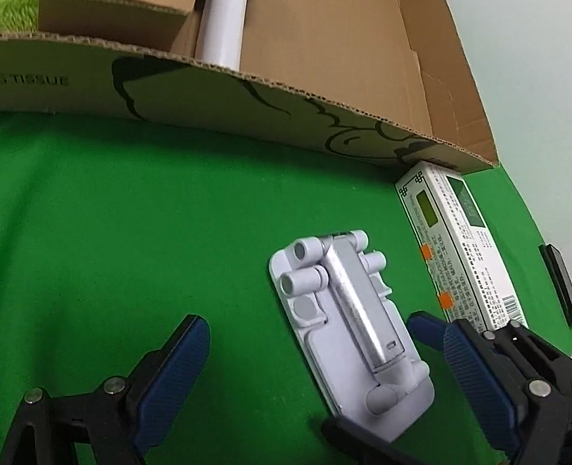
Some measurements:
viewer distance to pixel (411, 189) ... 0.26 m
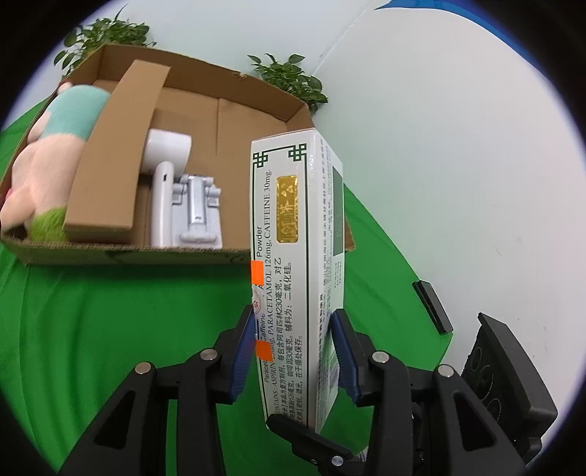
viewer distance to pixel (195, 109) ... 0.31 m
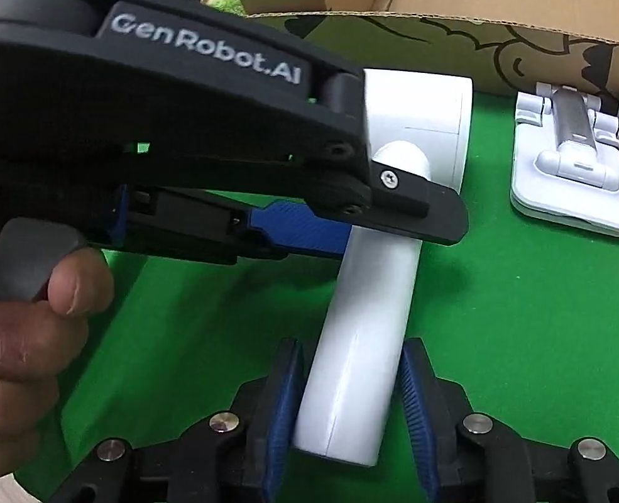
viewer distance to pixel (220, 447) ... 0.07 m
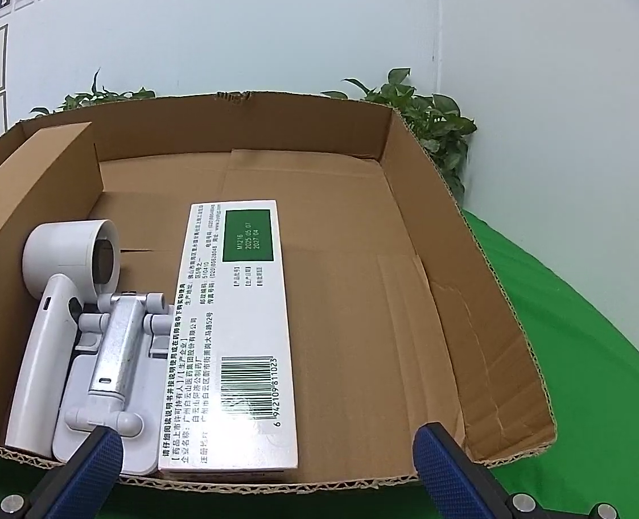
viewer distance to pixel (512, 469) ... 0.18 m
